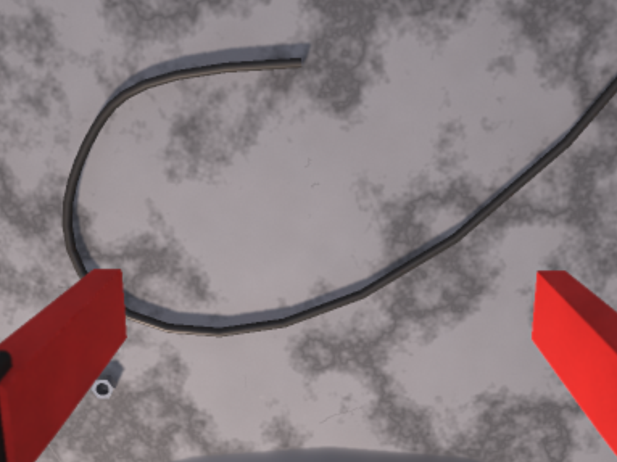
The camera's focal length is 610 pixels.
[request] Estimate the camera's range to point 161,0. Give it in meters.
[reply] 0.264
[request] Guess how far the nut at pixel 100,390 is from the lens. Give it in meters.
[reply] 0.310
[request] depth from camera for point 306,134
Give it in meters.
[reply] 0.275
